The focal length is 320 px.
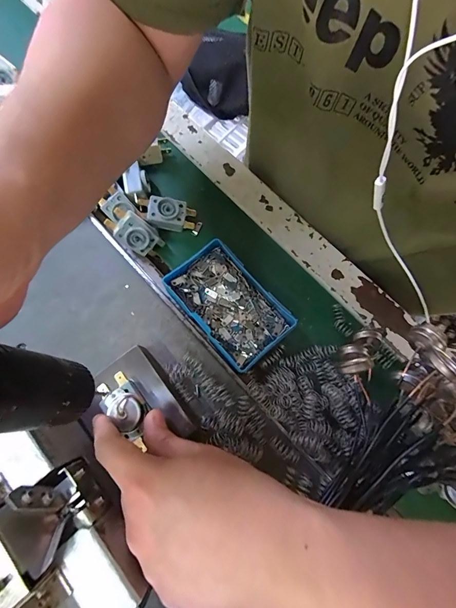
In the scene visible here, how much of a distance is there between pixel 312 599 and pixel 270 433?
0.124 m

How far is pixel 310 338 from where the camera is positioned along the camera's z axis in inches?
12.07

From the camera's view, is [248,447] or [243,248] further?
[243,248]

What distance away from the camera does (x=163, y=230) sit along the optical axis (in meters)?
0.340

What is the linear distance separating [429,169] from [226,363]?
0.211 meters

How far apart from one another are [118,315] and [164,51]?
0.692 feet

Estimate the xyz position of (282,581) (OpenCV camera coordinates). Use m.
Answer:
(0.022, 0.114, 0.130)

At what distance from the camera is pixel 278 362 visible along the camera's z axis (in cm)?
29.6

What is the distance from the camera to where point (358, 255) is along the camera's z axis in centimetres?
32.1

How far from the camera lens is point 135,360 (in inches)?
9.96

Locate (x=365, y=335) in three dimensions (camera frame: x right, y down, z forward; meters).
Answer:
(0.123, 0.028, 0.285)

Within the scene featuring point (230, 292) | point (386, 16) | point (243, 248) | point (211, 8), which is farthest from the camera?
point (243, 248)

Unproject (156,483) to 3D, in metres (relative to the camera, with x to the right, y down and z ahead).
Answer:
(-0.037, 0.092, 0.164)

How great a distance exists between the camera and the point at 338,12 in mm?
189

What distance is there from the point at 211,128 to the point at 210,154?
313mm

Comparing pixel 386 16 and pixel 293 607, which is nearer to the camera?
pixel 293 607

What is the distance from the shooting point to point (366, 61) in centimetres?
20.2

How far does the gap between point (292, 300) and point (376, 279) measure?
9.0 cm

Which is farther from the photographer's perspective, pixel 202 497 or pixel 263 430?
pixel 263 430

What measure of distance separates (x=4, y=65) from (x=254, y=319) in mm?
397

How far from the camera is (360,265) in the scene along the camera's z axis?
0.328 meters

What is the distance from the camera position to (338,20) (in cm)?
19.2

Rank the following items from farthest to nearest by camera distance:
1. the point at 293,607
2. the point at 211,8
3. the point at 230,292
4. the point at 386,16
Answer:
1. the point at 230,292
2. the point at 211,8
3. the point at 386,16
4. the point at 293,607
